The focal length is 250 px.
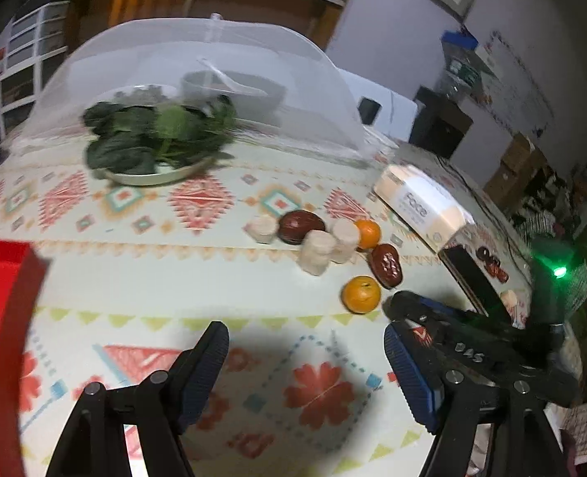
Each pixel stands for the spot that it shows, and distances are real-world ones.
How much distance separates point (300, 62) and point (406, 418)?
50.9 centimetres

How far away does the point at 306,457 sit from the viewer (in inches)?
4.72

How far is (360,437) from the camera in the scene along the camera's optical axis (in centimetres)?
13.6

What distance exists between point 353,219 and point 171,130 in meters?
0.24

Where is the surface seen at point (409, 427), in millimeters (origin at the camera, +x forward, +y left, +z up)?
(146, -93, -152)

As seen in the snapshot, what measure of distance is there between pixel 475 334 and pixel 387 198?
262 millimetres

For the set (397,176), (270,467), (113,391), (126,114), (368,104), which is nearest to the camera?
(113,391)

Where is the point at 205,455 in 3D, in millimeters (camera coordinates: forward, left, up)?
(106, 57, -131)

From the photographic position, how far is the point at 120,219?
0.21m

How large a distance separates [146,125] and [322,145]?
0.875 ft

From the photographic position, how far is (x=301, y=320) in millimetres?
196

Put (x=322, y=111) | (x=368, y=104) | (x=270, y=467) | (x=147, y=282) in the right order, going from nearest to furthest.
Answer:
(x=270, y=467) → (x=147, y=282) → (x=322, y=111) → (x=368, y=104)

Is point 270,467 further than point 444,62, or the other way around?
point 444,62

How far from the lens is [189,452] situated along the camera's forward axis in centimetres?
10.4

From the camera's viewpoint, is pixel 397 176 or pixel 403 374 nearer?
pixel 403 374

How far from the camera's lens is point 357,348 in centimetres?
19.0

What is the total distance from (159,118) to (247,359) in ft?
0.89

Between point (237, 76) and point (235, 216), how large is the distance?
1.078 feet

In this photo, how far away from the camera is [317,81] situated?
37.2cm

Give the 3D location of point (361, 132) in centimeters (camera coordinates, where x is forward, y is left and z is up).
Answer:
(39.0, -11.1, 18.1)

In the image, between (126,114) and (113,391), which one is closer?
(113,391)

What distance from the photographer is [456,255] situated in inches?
12.39

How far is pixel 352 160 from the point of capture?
1.451 feet
